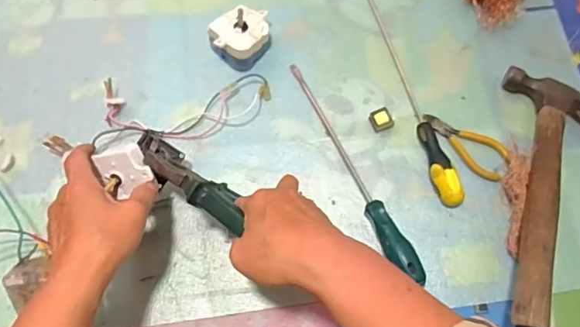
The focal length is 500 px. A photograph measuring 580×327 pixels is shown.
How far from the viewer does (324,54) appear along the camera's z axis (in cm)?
60.0

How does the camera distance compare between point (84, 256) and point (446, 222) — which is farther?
point (446, 222)

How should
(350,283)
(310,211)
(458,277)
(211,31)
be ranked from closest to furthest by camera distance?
(350,283), (310,211), (458,277), (211,31)

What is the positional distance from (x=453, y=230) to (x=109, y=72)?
17.22 inches

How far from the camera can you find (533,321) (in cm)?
40.5

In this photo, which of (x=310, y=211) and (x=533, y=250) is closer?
(x=310, y=211)

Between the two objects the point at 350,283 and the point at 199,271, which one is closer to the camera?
the point at 350,283

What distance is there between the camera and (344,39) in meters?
0.605

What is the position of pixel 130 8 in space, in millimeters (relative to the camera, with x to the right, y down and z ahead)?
(-203, -198, 646)

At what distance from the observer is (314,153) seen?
1.820 feet

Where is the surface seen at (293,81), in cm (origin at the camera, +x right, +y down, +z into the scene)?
(0.5, -9.7, 58.7)

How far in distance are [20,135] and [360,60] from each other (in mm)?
401

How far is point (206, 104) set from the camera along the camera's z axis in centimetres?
57.7

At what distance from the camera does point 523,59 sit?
579 millimetres

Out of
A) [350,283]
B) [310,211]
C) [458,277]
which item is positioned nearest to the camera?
[350,283]

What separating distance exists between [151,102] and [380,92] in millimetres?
269

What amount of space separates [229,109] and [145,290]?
0.212 metres

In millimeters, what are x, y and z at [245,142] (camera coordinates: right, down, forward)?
(-49, -24, 567)

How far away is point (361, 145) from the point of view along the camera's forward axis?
0.554 m

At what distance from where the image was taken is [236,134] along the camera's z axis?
571 millimetres

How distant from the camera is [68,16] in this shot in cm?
64.3

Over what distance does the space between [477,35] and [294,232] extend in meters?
0.387

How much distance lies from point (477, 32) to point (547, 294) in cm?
32.8
